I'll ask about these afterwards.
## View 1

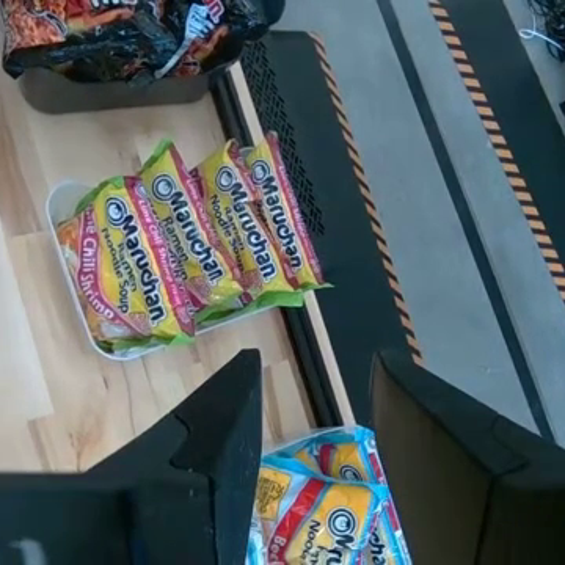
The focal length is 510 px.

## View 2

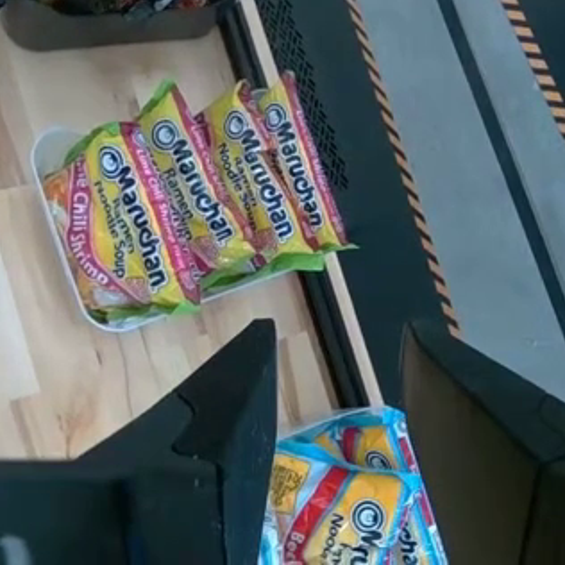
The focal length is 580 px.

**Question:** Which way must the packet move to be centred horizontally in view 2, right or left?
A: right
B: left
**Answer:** A

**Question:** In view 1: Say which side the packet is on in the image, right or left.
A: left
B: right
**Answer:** A

